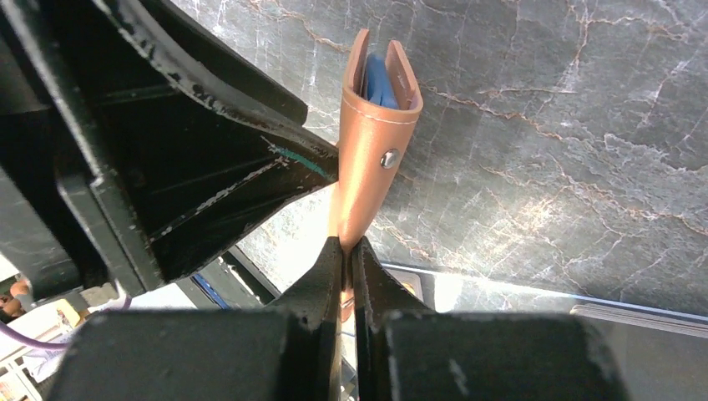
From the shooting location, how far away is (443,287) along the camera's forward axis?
0.21 metres

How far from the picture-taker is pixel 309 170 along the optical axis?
5.16 inches

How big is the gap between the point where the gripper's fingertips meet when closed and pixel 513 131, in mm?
85

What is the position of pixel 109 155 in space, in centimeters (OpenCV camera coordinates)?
(-5.2, -1.0, 7.7)

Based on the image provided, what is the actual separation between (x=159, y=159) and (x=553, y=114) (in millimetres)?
142

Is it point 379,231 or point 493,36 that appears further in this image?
point 379,231

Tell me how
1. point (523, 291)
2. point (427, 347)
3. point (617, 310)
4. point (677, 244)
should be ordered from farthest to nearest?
point (523, 291) → point (617, 310) → point (677, 244) → point (427, 347)

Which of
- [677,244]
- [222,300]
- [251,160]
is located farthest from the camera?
[222,300]

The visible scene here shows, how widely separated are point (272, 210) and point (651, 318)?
165 mm

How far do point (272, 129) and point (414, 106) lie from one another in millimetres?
42

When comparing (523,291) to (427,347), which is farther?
(523,291)

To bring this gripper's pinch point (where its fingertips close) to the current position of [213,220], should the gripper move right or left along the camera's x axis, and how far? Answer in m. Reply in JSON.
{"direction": "left", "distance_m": 0.045}

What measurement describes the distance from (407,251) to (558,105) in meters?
0.11

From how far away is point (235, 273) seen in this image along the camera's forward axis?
1.127 ft

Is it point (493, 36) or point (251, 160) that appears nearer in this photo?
point (251, 160)

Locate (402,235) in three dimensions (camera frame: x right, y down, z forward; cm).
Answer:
(2.9, 1.9, 21.1)

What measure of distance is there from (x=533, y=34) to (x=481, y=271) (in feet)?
0.37

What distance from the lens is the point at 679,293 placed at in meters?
0.14

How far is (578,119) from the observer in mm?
139

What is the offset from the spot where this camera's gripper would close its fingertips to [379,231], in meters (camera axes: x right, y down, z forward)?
(0.018, 0.001, 0.070)

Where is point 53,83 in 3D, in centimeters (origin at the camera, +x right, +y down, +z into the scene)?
(-5.3, -2.1, 6.4)

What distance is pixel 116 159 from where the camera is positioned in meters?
0.08

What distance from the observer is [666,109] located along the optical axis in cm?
12.4

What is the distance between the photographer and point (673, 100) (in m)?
0.12

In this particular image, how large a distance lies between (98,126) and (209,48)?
0.06 metres

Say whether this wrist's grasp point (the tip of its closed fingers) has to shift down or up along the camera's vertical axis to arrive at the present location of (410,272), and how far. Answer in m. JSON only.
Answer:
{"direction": "down", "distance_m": 0.025}

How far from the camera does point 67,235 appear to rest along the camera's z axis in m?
0.09
